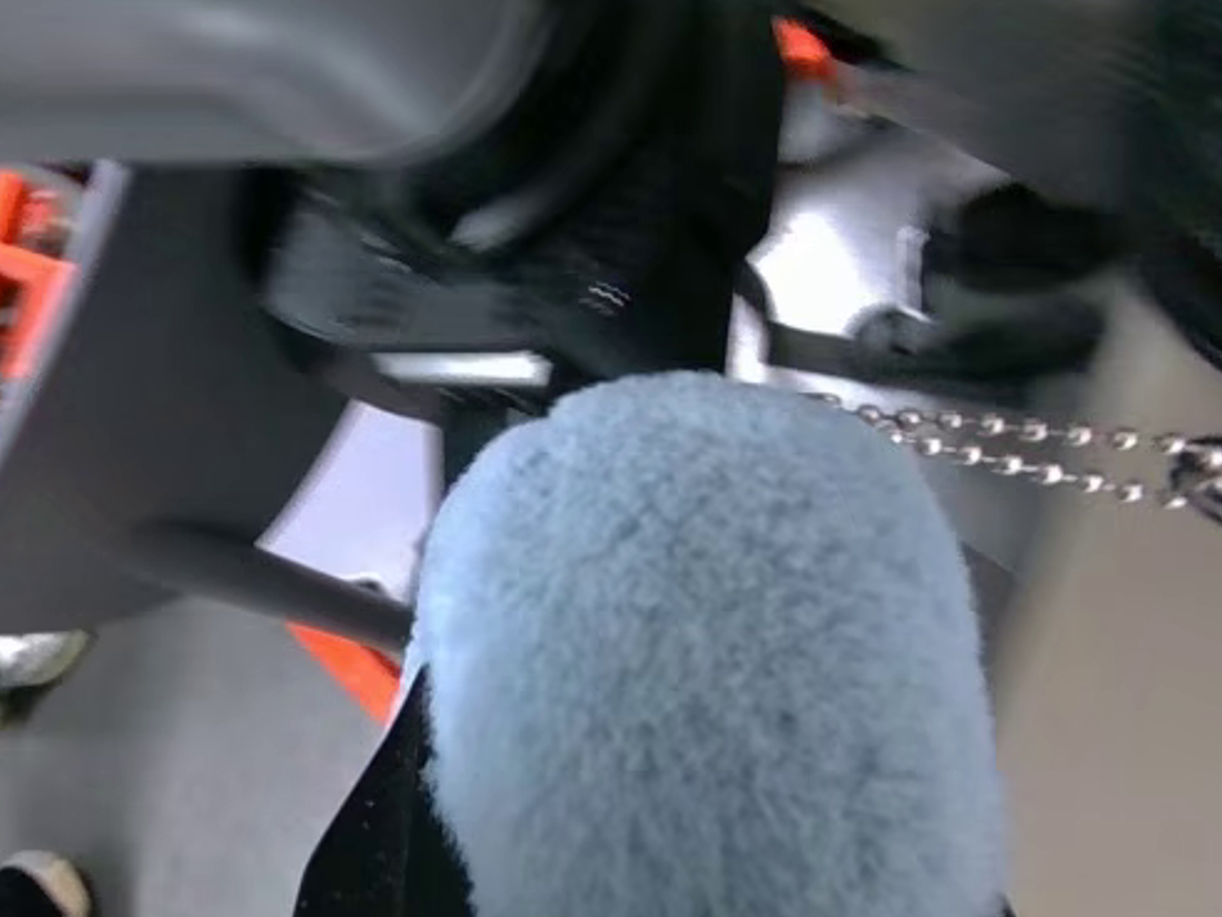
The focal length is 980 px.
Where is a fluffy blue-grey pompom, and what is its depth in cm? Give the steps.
Position in the image: (711, 746)
Edges: (425, 770), (997, 770)
Span in the image = 997 - 425 = 572 px
Real span ≈ 3.6 cm
Distance from the camera = focal length * real span / span in the image = 980 * 3.6 / 572 = 6.2 cm
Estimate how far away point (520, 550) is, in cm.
6.5
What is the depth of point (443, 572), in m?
0.068
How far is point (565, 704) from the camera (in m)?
0.061
